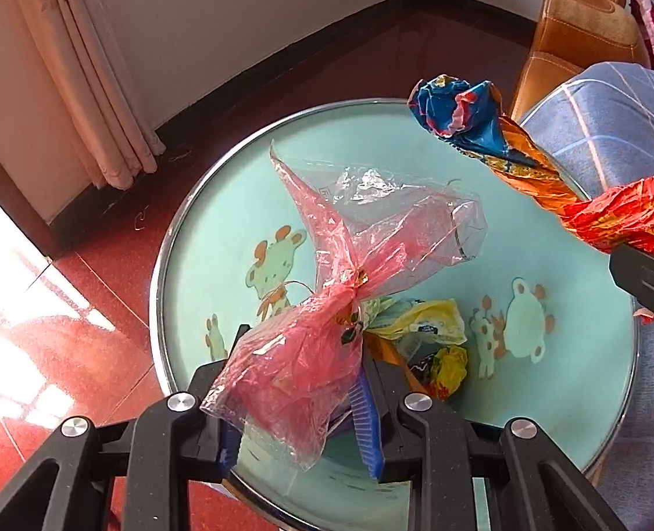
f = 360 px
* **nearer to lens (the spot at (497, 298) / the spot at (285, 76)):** The spot at (497, 298)
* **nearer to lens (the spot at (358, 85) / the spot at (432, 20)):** The spot at (358, 85)
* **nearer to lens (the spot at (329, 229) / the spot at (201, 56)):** The spot at (329, 229)
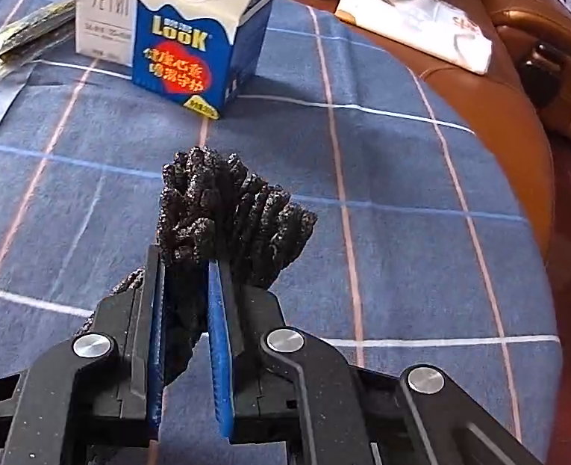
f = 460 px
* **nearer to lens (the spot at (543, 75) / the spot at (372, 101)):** The spot at (372, 101)
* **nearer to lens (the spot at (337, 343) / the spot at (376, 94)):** The spot at (337, 343)
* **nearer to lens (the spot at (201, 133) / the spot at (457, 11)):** The spot at (201, 133)
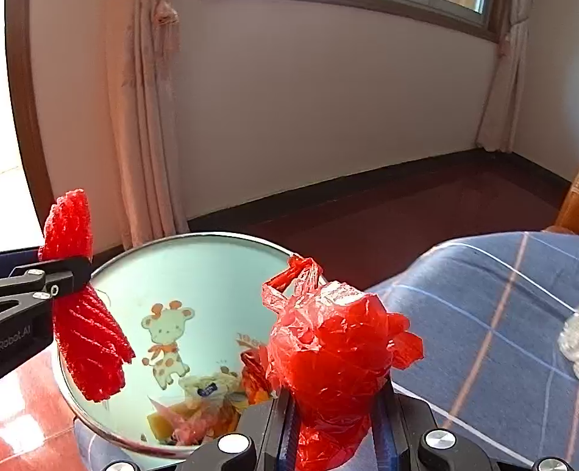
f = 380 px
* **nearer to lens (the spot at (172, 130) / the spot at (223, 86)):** The spot at (172, 130)
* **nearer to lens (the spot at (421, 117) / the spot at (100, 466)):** The spot at (100, 466)
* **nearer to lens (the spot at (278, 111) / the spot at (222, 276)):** The spot at (222, 276)
